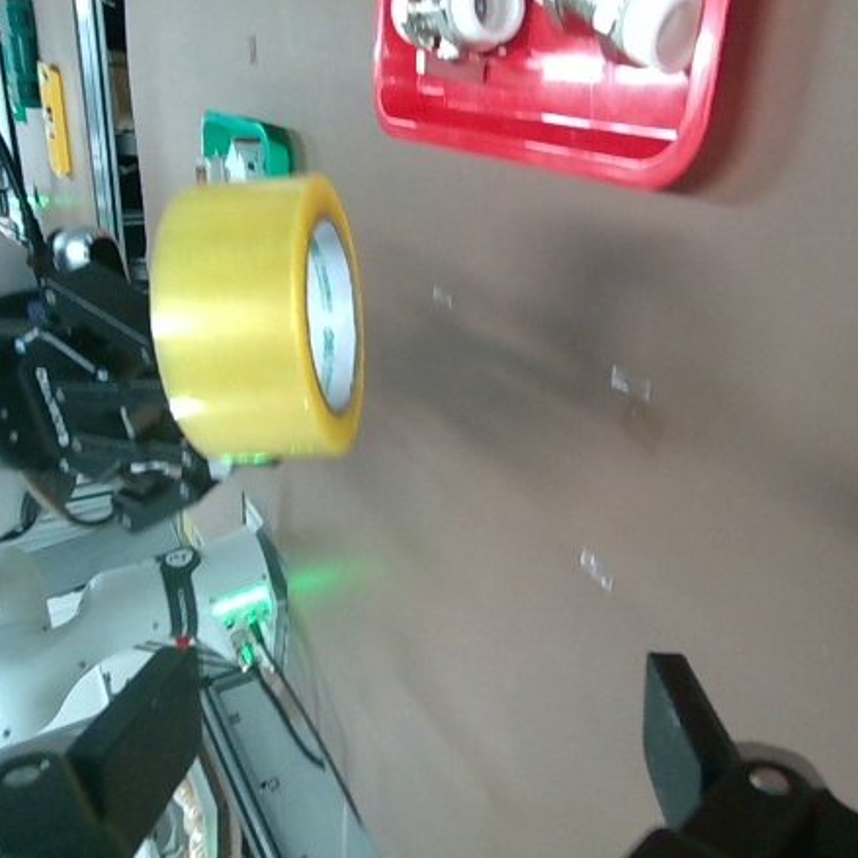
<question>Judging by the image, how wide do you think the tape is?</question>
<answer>Looks like 79 mm.</answer>
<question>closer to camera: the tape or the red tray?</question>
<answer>The tape sits closer.</answer>
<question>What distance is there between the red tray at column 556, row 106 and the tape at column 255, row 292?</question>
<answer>Approximately 278 mm.</answer>
